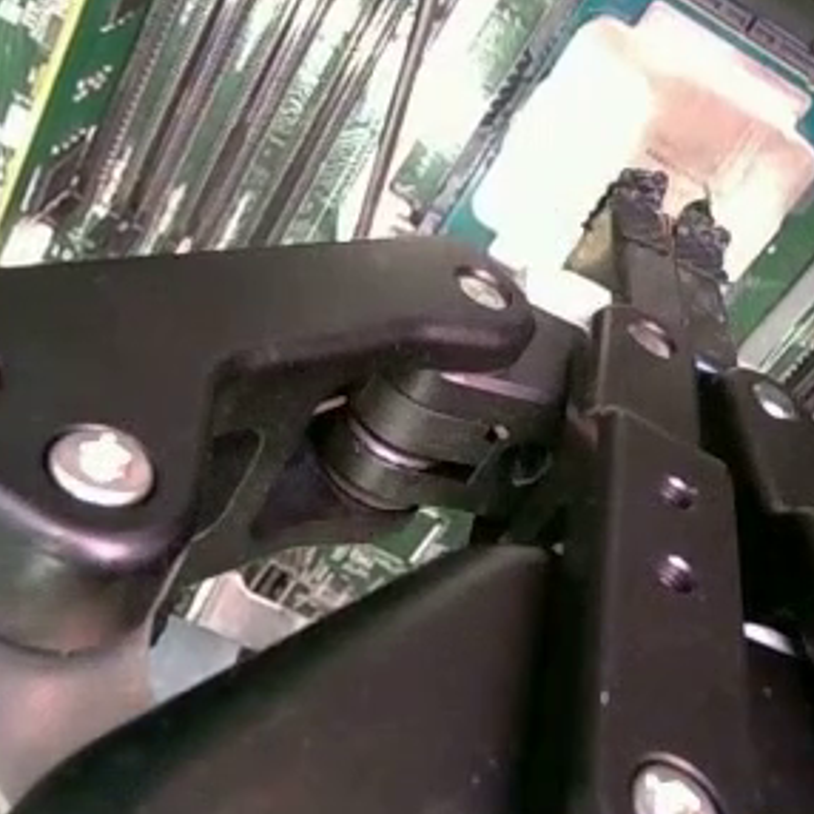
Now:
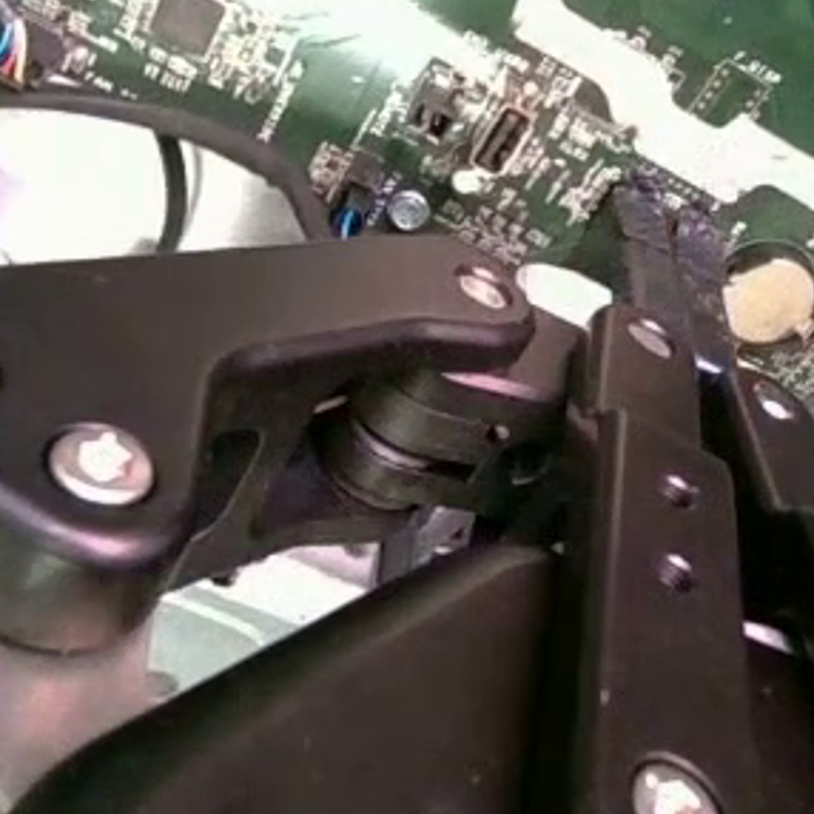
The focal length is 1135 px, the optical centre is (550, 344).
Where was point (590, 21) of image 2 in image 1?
hidden
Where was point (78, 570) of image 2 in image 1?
on the gripper
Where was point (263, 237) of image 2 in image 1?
hidden
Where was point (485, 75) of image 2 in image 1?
hidden
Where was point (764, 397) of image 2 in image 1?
on the gripper
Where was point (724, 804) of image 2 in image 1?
on the gripper
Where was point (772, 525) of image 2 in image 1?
on the gripper
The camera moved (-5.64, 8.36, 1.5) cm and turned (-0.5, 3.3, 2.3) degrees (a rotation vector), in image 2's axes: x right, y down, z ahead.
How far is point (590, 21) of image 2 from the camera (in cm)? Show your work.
Same point in image 1: hidden, so can't triangulate
Depth: about 20.3 cm
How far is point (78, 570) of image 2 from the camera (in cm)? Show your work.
Same point in image 1: it moves with the camera, so can't triangulate
Depth: about 6.6 cm
